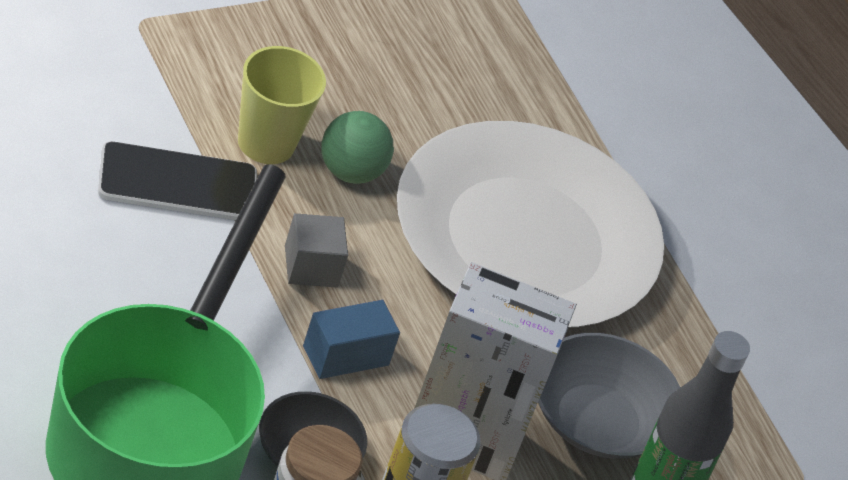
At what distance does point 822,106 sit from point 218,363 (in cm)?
192.2

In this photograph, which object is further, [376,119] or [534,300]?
[376,119]

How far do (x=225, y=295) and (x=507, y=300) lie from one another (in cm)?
24.1

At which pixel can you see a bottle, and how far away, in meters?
(696, 418), 2.529 meters

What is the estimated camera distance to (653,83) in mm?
3026

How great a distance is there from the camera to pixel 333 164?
110.47 inches

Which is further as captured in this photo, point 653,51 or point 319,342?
point 653,51

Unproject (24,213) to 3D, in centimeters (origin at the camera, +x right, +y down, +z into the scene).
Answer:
(-35.3, -2.3, 272.4)

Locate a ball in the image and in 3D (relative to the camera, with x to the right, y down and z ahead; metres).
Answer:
[357, 147], at (-0.060, -0.084, 2.792)

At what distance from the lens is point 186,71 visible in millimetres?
2888

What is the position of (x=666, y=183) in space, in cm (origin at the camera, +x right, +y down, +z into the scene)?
(23.1, -5.4, 293.6)

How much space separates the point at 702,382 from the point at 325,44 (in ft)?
2.05

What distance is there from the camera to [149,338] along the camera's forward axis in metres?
2.59

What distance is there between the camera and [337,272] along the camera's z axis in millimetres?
2733

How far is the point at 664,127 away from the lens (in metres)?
2.99

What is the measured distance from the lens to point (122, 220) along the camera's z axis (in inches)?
108.09

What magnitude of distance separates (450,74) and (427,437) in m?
0.57

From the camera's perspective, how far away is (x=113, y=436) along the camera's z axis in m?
2.58

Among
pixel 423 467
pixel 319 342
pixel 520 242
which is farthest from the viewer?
pixel 520 242
